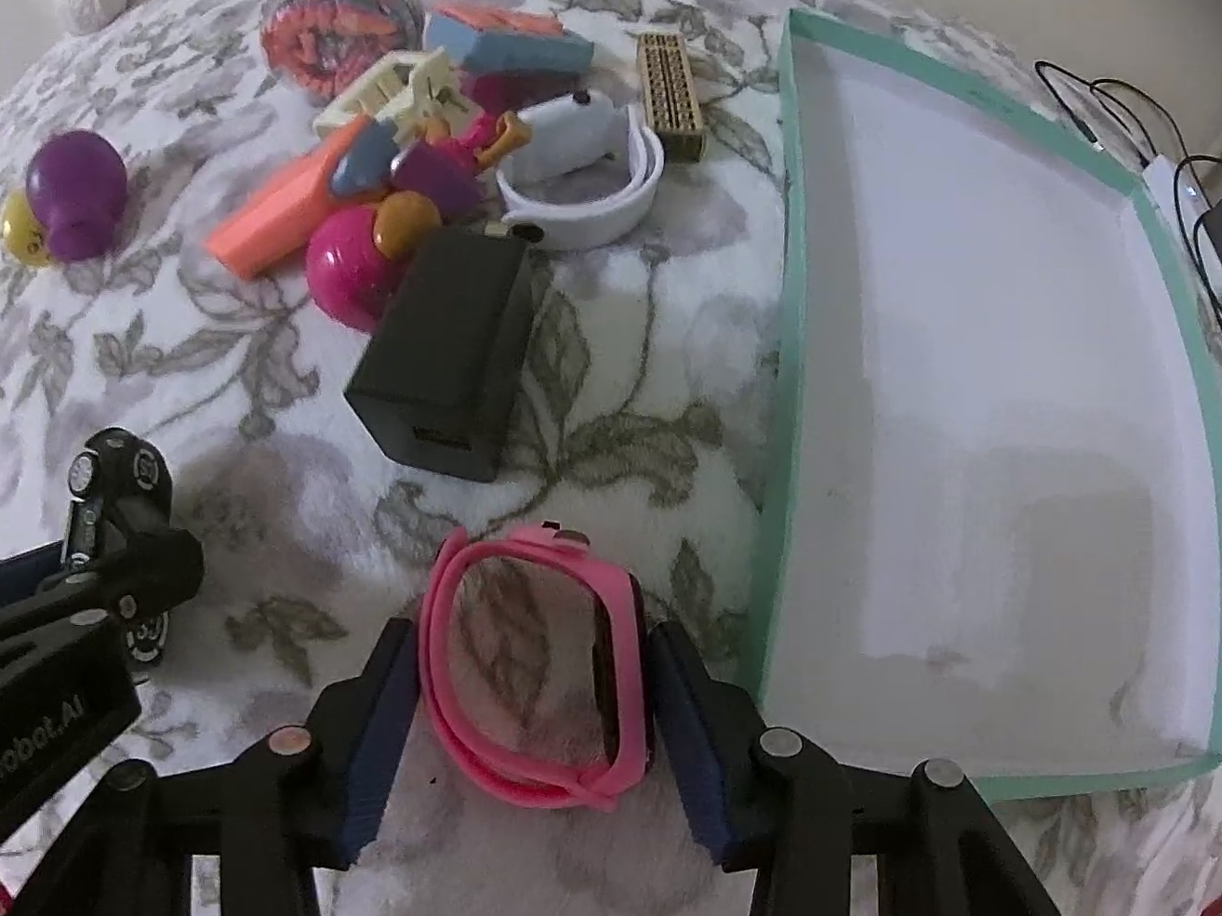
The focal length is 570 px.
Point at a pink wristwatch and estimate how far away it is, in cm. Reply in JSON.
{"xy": [537, 665], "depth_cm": 13.5}
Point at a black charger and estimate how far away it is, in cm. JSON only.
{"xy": [454, 349], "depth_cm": 12.0}
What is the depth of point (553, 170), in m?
0.18
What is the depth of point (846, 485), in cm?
14.0
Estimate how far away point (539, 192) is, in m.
0.18
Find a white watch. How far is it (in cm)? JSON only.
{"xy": [584, 191], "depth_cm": 18.1}
